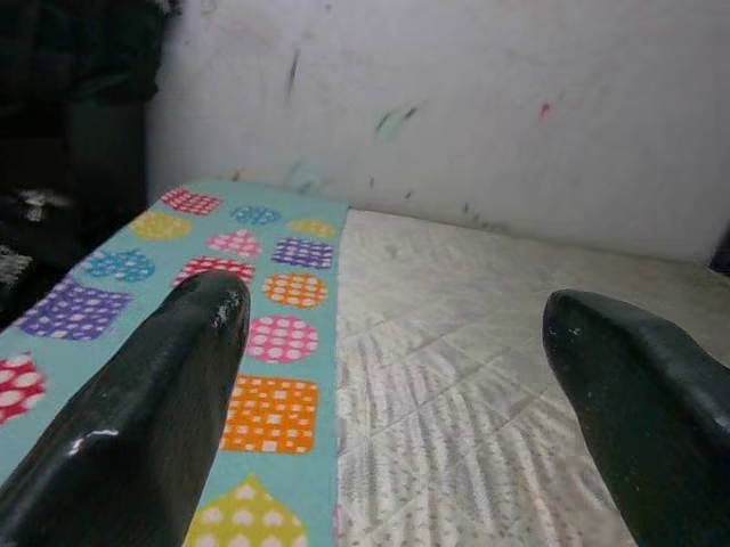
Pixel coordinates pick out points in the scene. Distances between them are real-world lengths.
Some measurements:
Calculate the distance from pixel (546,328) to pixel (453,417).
Approx. 23.9 inches
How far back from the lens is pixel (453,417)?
Approx. 26.4 inches
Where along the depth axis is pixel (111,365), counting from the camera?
Approx. 2.6 inches
